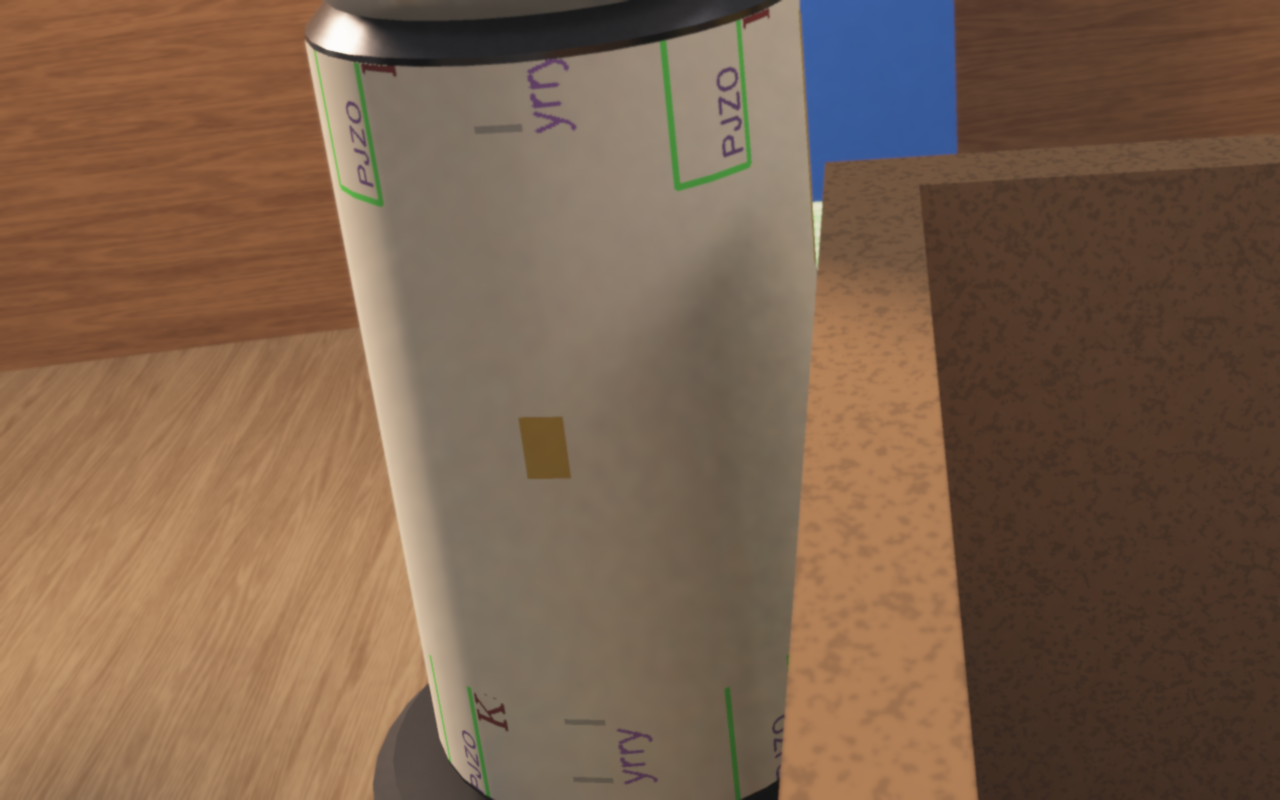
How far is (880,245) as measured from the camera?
17.1 cm

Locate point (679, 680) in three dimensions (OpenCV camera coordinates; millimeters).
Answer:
(5, 39, 226)

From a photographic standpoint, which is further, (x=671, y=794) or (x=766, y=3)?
(x=671, y=794)

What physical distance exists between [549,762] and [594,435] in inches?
2.13

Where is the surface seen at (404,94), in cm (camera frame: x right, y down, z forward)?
(-2.8, -3.7, 19.5)

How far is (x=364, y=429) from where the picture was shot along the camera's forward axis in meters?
2.345

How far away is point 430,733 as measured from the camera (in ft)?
0.884

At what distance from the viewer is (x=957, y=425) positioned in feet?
0.655

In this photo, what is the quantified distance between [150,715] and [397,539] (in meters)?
0.403

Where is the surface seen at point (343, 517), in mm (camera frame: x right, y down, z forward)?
(-385, 152, 2108)

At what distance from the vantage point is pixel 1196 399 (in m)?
0.194

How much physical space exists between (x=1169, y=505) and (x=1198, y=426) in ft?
0.037

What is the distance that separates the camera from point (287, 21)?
2.494m

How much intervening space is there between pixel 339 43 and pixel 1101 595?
0.118 meters

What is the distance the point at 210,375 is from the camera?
258.9cm

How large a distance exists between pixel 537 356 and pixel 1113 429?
0.071 metres

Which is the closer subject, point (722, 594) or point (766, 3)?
point (766, 3)

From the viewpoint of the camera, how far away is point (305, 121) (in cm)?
256.1

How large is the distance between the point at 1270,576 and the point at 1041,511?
3.0 cm

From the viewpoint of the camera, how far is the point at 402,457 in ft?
0.743
